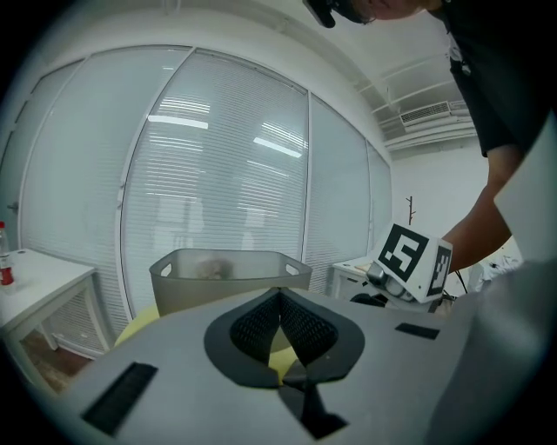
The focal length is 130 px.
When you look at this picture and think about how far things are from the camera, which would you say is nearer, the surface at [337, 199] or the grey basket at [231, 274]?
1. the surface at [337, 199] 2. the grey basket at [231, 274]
2. the grey basket at [231, 274]
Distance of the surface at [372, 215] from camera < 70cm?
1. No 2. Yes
1. No
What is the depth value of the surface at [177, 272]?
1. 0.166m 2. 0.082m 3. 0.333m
3. 0.333m
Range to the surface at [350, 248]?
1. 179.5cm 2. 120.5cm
2. 120.5cm
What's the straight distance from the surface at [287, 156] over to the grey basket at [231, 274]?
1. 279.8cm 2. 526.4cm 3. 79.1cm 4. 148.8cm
3. 79.1cm
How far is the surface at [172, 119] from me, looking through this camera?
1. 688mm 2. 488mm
2. 488mm
